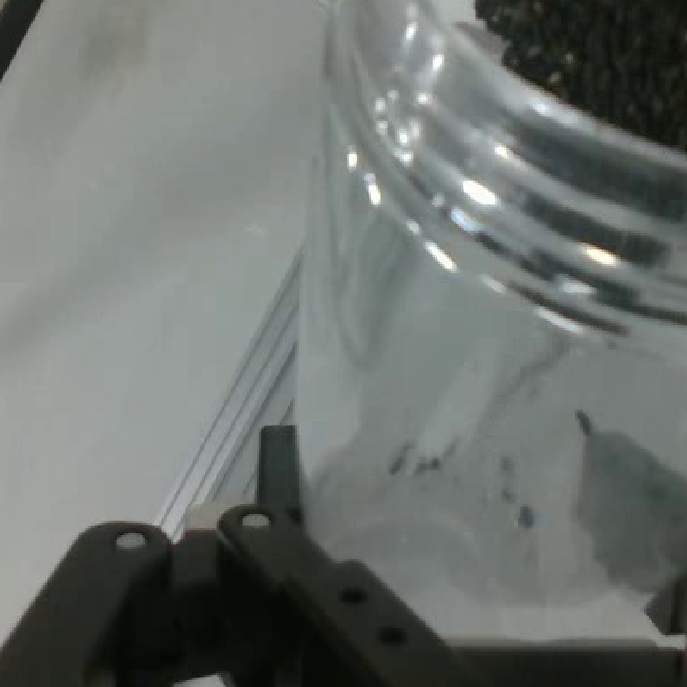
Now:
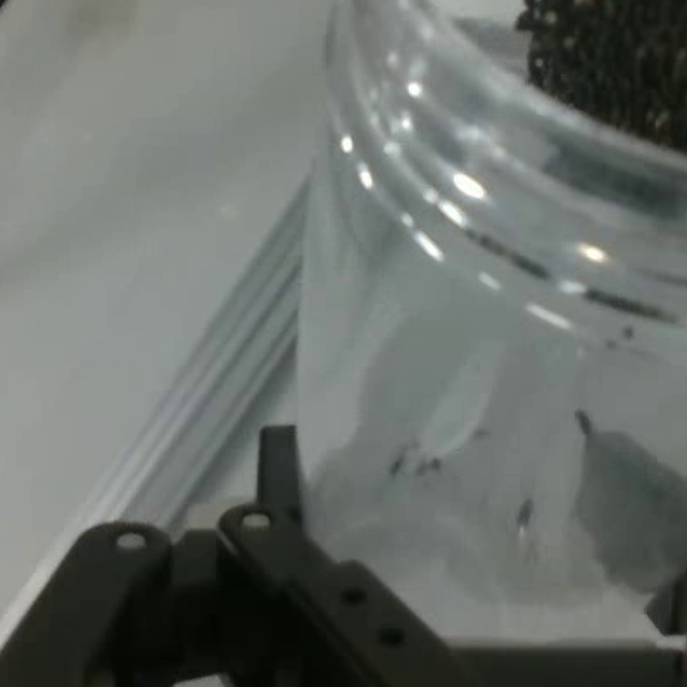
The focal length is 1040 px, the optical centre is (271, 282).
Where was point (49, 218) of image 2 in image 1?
[80, 257]
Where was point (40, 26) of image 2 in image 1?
[55, 67]
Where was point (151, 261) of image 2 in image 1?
[183, 292]
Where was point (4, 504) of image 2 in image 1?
[63, 547]
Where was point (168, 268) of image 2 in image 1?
[201, 298]
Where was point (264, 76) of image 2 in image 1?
[278, 97]
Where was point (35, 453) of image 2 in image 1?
[88, 493]
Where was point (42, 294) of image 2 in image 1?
[80, 334]
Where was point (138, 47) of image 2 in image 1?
[152, 79]
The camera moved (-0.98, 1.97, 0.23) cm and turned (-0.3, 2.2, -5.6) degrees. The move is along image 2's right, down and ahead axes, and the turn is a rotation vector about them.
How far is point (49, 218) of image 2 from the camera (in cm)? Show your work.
In image 1: (80, 257)
Lens distortion: small
Without the rotation = (80, 257) rotated by (0.3, -2.2, 5.6) degrees = (42, 231)
Parallax in y = 231 − 218 = 13 px
Pixels from centre = 231 − 282 = -51 px
Depth = (focal length × move down − pixels from centre × move ahead) / parallax = (1040 × 1.97 − (-51) × 0.23) / 13 = (2048.8 − (-11.73)) / 13 = 2060.53 / 13 = 158.5 cm
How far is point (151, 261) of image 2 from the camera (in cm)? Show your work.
In image 1: (183, 292)
Lens distortion: small
Without the rotation = (183, 292) rotated by (0.3, -2.2, 5.6) degrees = (142, 276)
Parallax in y = 276 − 261 = 15 px
Pixels from centre = 276 − 282 = -6 px
Depth = (focal length × move down − pixels from centre × move ahead) / parallax = (1040 × 1.97 − (-6) × 0.23) / 15 = (2048.8 − (-1.38)) / 15 = 2050.18 / 15 = 136.7 cm
